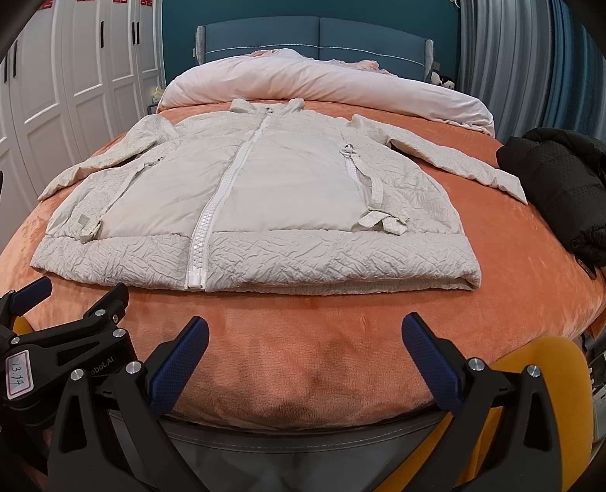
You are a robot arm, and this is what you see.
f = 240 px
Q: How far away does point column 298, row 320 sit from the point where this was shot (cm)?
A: 17.9 cm
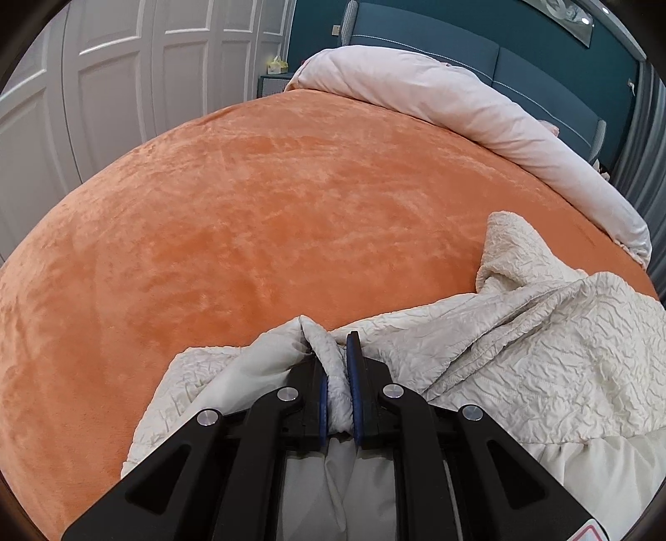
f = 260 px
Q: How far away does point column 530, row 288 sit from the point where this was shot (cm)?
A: 11.9 cm
